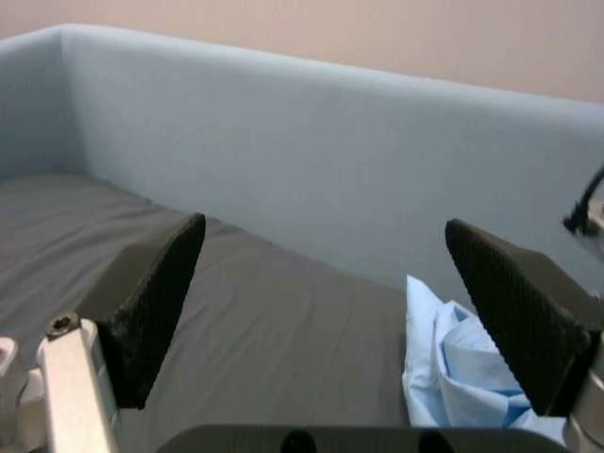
Estimate depth: point <545, 361>. Answer in cm. Reply in plain English.

8.1 cm.

Distance from camera: which is greater, point <486, 310> or point <420, 52>? Reply in plain English.

Point <420, 52> sits farther back.

For this photo, is point <523, 333> or point <14, 317> closer to the camera? Reply in plain English.

Point <523, 333> is closer.

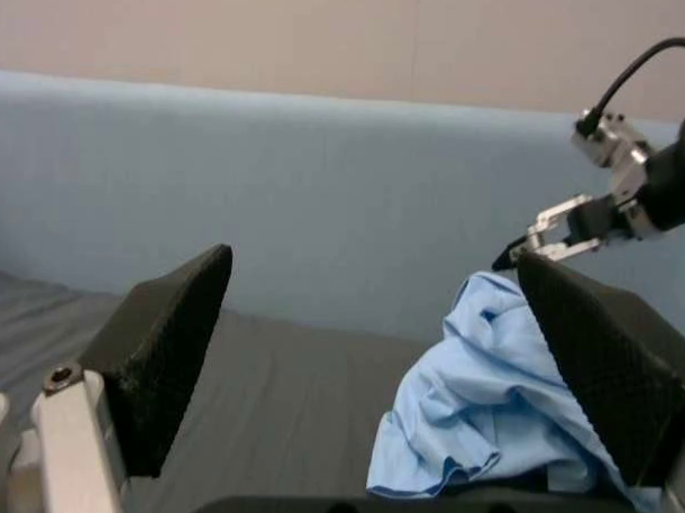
Estimate depth: point <641, 470>. Answer in cm. Reply in plain English.

7.9 cm.

Distance from camera: which is greater, point <608, 214> or point <510, 18>? Reply in plain English.

Point <510, 18> sits farther back.

For this photo, is point <581, 348> or point <372, 31> closer to the camera? Reply in plain English.

Point <581, 348> is closer.

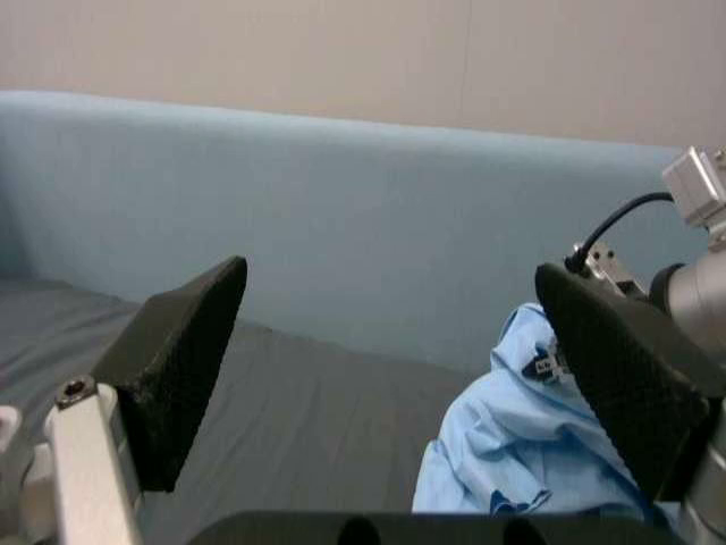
Estimate depth: point <98, 148>. Answer in cm. Reply in plain English.

61.1 cm.

